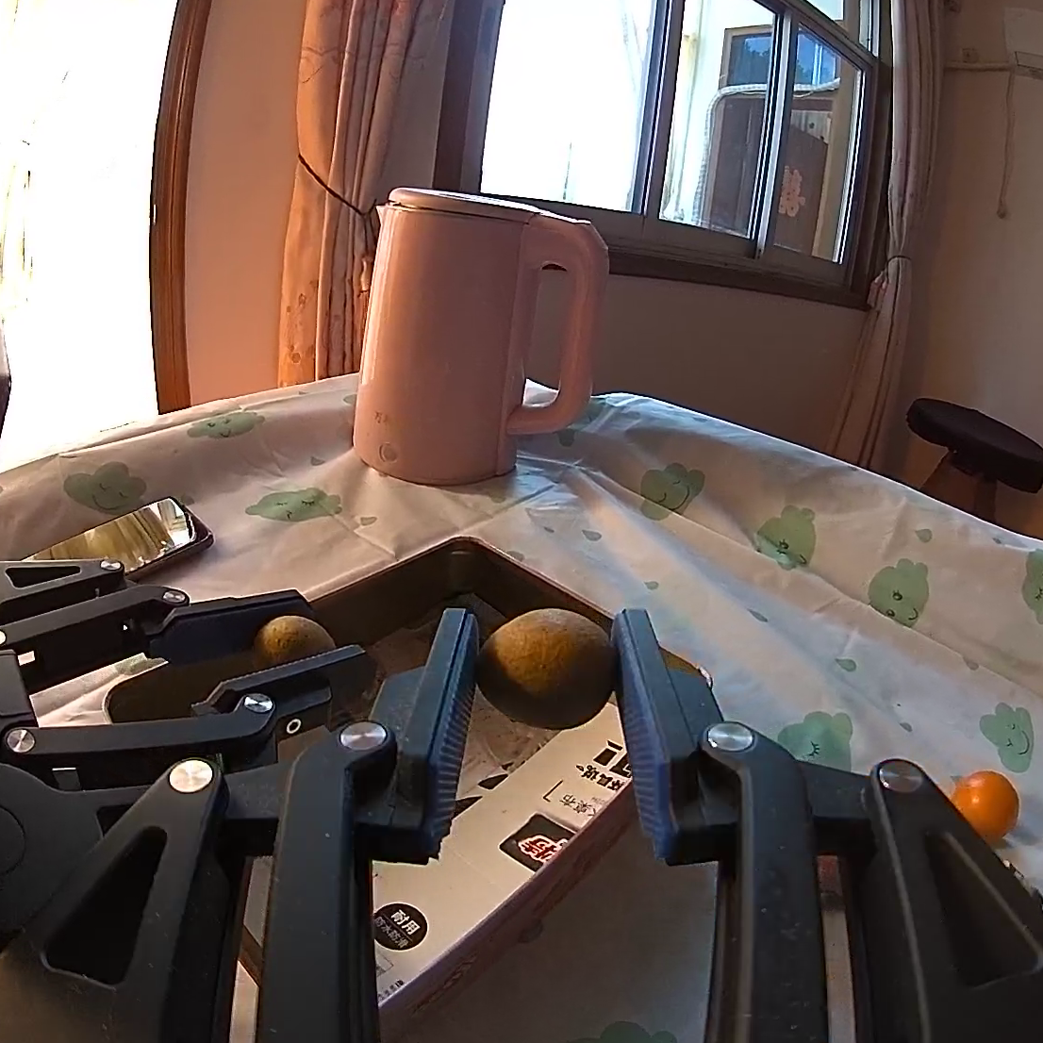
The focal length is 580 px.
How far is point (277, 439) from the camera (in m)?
0.438
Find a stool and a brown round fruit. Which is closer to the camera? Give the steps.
Stool: at (985, 453), depth ~ 149.9 cm
Brown round fruit: at (545, 670), depth ~ 10.4 cm
Compare the depths: 10.4 < 149.9
Closer to the camera: brown round fruit
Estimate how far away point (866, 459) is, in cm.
209.9
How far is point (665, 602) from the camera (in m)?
0.334
